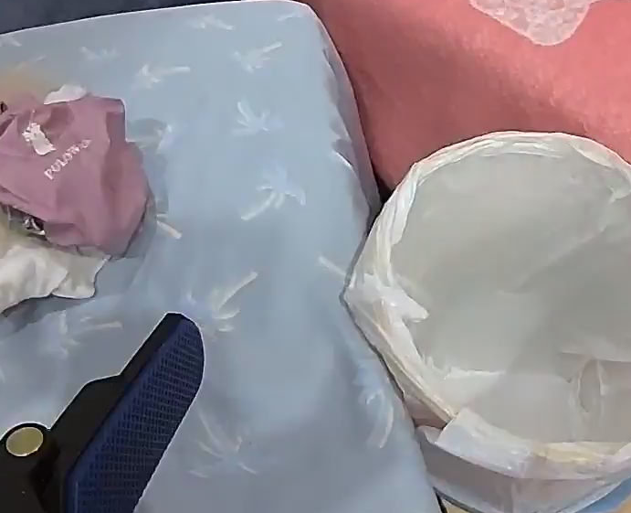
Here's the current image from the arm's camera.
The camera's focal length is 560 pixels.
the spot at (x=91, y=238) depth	0.310 m
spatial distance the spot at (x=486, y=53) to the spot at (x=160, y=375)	0.419 m
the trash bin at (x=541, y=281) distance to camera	0.483 m
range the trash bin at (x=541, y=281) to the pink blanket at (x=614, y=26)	0.252 m
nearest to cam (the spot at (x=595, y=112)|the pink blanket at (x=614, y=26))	the spot at (x=595, y=112)
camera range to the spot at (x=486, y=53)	0.436 m
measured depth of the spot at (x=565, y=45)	0.422 m
